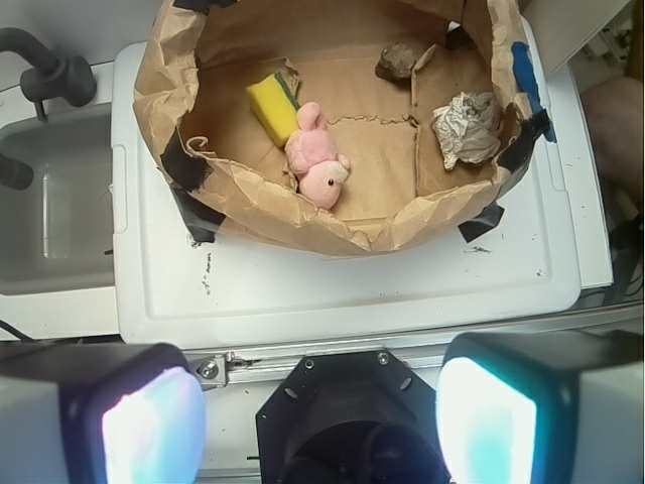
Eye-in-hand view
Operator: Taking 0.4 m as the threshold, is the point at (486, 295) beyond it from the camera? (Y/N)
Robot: N
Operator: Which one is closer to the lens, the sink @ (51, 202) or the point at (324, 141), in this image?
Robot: point at (324, 141)
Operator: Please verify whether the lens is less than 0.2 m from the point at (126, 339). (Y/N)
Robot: N
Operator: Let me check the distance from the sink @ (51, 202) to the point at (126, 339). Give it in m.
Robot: 0.205
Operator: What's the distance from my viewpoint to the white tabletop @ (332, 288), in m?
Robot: 0.281
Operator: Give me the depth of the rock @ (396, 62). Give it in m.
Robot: 0.273
